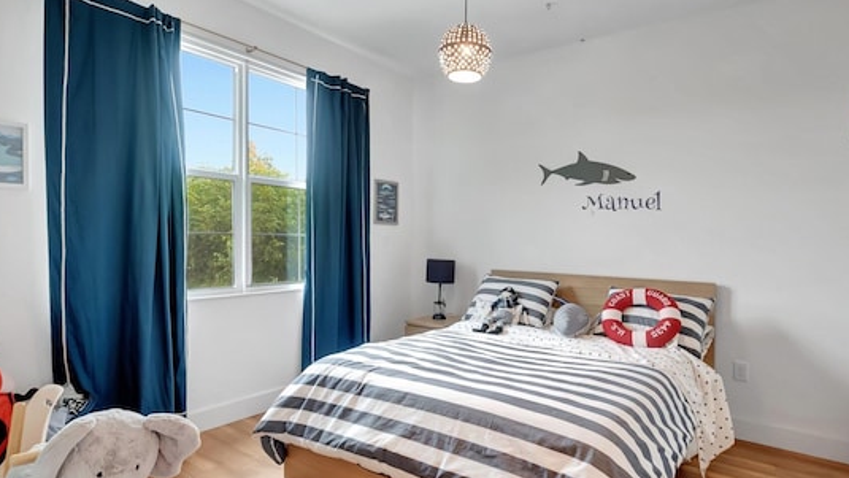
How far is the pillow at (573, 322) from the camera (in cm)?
315.3
